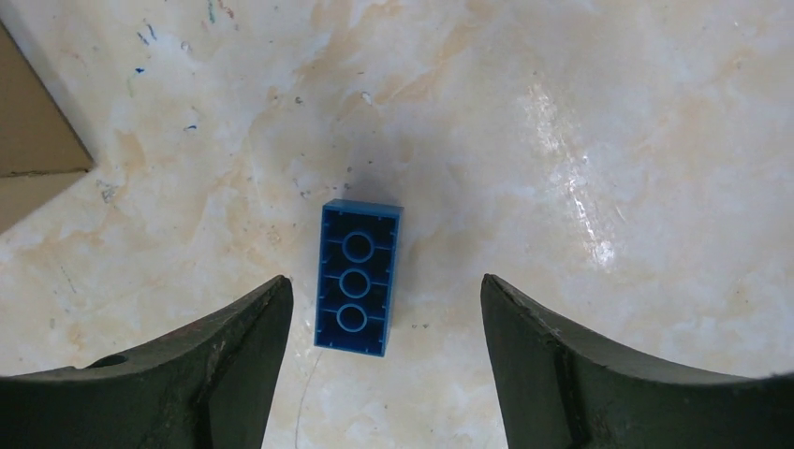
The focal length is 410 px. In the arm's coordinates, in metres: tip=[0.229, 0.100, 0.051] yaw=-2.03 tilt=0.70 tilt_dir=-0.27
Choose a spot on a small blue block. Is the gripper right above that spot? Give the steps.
Small blue block: pixel (360, 224)
Where the gripper would land: (394, 268)
Offset right in the image ≈ -0.015 m
Offset up in the image ≈ 0.018 m
Image right, in the arm's axes = (cos(yaw), sin(yaw)) = (cos(-2.03), sin(-2.03)) = (-0.443, -0.896)
Image up, in the arm's axes = (-sin(yaw), cos(yaw)) = (0.896, -0.443)
Move = offset right × image right + offset up × image up = -0.015 × (-0.443, -0.896) + 0.018 × (0.896, -0.443) = (0.023, 0.005) m
Goal = tip + move = (0.229, 0.100) + (0.023, 0.005) = (0.252, 0.105) m
Distance to move = √(0.023² + 0.005²) = 0.024 m
Lined up (within 0.02 m)? 0.024 ≥ 0.02, so no
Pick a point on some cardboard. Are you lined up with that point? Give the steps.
Cardboard: pixel (45, 159)
Where the gripper would land: (394, 268)
Offset right in the image ≈ -0.151 m
Offset up in the image ≈ 0.045 m
Image right, in the arm's axes = (cos(yaw), sin(yaw)) = (cos(-2.03), sin(-2.03)) = (-0.443, -0.896)
Image up, in the arm's axes = (-sin(yaw), cos(yaw)) = (0.896, -0.443)
Move = offset right × image right + offset up × image up = -0.151 × (-0.443, -0.896) + 0.045 × (0.896, -0.443) = (0.107, 0.115) m
Goal = tip + move = (0.229, 0.100) + (0.107, 0.115) = (0.336, 0.215) m
Distance to move = √(0.107² + 0.115²) = 0.157 m
Lined up (within 0.02 m)? 0.157 ≥ 0.02, so no
